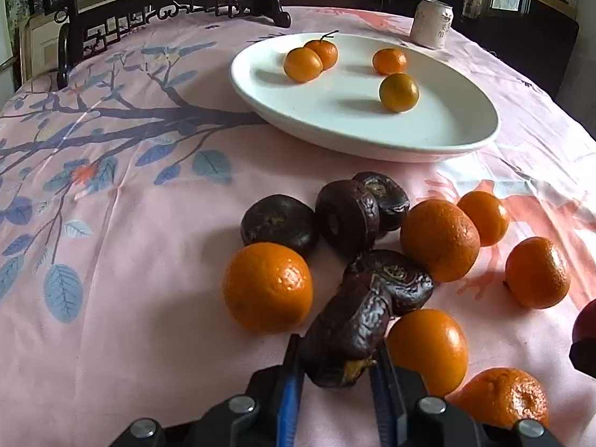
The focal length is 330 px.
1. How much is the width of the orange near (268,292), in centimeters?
3.8 cm.
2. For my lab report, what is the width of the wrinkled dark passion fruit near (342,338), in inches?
0.8 in.
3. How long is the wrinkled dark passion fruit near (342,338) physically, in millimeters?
40 mm.
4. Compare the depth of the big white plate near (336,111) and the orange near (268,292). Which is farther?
The big white plate.
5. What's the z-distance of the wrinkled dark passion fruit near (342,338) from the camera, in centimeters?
9.7 cm.
